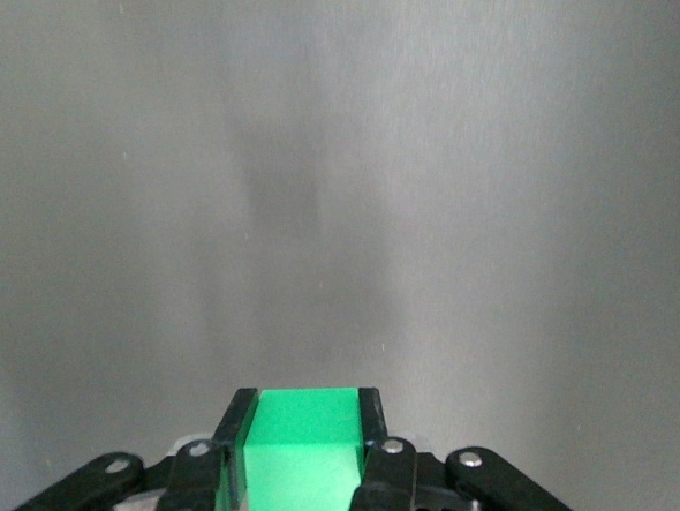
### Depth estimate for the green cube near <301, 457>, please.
12.2cm.

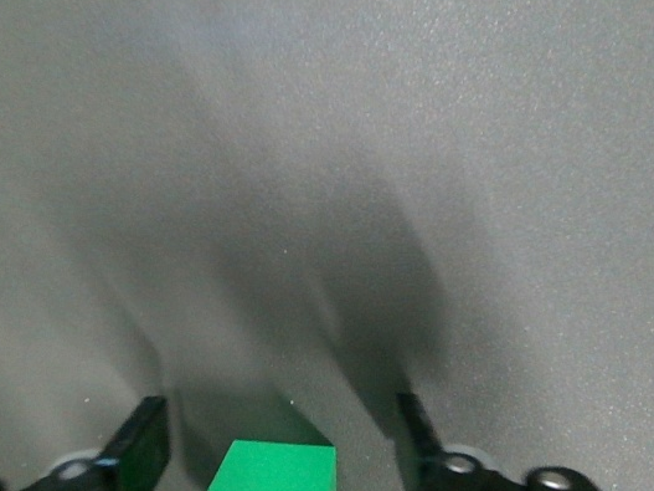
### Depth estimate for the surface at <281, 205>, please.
14.0cm.

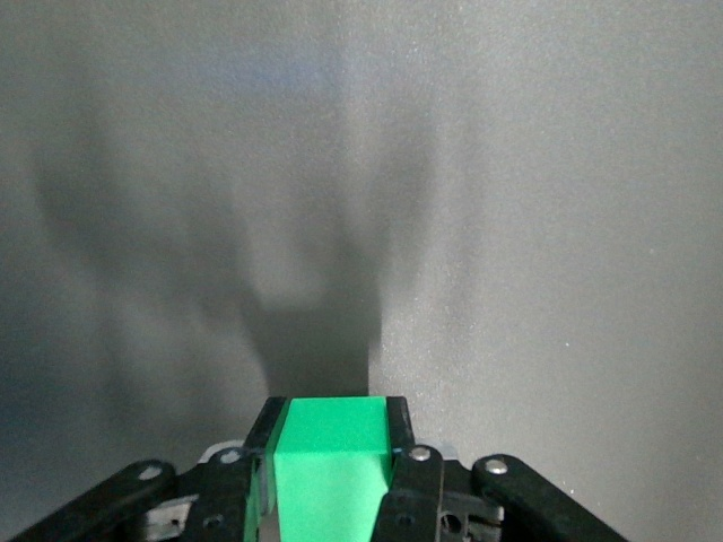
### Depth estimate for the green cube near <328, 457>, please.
12.4cm.

